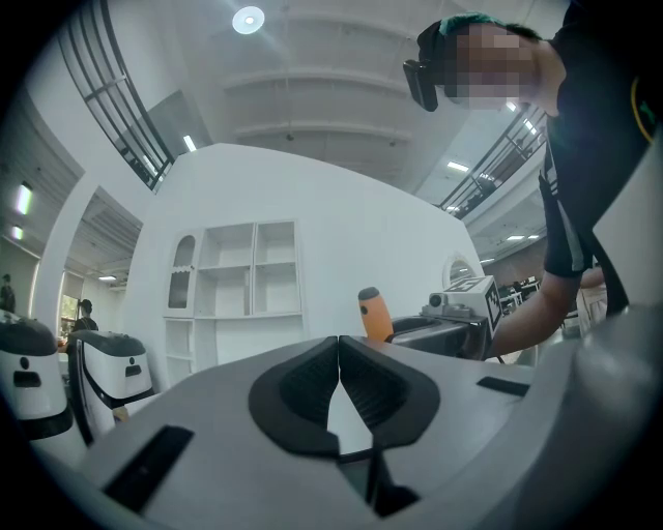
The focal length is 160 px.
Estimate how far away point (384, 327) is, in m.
0.138
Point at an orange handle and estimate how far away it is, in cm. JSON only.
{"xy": [374, 315], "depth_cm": 14.0}
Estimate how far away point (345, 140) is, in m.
4.106
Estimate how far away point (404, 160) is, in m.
4.656
